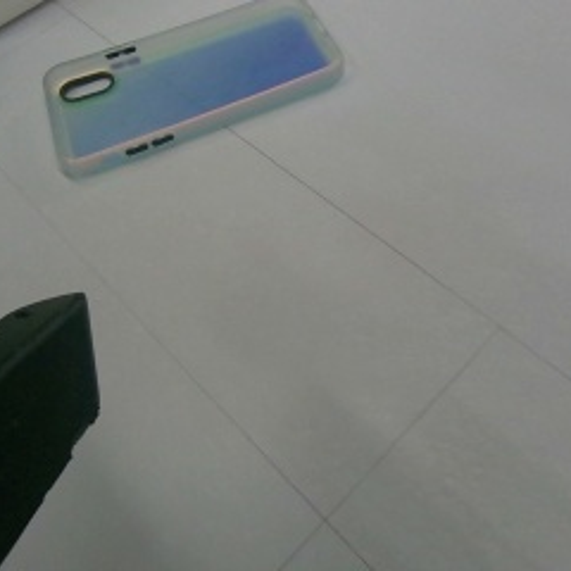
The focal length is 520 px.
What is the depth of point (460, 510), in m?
0.165
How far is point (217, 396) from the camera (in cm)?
19.1
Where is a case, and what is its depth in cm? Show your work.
Position in the image: (191, 82)
Opposite edges: (51, 128), (328, 34)
Apparent span = sqrt((328 - 51)^2 + (128 - 34)^2) = 293 px
Actual span: about 15.4 cm
Depth = focal length * actual span / apparent span = 520 * 15.4 / 293 = 27.3 cm
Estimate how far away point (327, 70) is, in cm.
25.9
